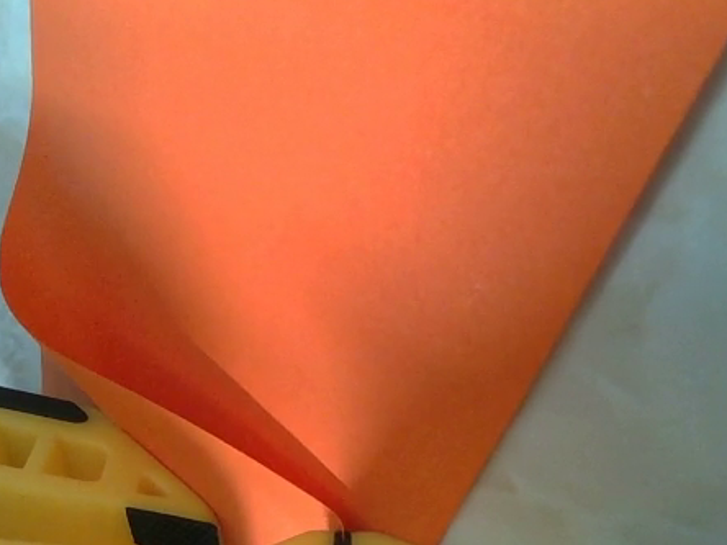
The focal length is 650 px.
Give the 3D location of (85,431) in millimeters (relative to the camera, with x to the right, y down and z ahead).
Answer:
(-54, 31, 121)

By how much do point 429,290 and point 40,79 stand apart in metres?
0.080

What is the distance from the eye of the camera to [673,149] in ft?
0.172

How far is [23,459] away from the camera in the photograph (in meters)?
0.116

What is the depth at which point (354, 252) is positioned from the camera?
7.6cm

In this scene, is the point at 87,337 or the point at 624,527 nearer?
the point at 624,527

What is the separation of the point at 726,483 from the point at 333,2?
60 mm

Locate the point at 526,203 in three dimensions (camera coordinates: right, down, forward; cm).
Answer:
(1.5, -0.6, 6.1)

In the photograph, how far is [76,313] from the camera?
0.125 m

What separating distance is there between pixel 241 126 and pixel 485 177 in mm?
34

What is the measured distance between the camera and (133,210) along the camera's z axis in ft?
0.336

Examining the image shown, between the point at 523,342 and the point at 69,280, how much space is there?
9.3cm

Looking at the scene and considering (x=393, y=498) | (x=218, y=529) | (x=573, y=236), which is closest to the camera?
(x=573, y=236)

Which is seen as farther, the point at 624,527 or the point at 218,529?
the point at 218,529

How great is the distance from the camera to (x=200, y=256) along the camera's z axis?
0.095 m

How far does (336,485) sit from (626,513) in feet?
0.134

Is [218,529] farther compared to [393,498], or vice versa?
[218,529]

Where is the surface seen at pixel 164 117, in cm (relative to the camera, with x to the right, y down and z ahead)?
(-2.8, -2.2, 9.1)

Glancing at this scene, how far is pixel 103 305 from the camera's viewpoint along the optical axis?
0.118 meters

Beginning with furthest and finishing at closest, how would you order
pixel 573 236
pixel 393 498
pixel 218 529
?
pixel 218 529 → pixel 393 498 → pixel 573 236

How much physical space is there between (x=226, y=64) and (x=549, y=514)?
0.065m

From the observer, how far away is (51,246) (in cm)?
12.4

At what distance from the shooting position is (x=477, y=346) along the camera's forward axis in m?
0.069
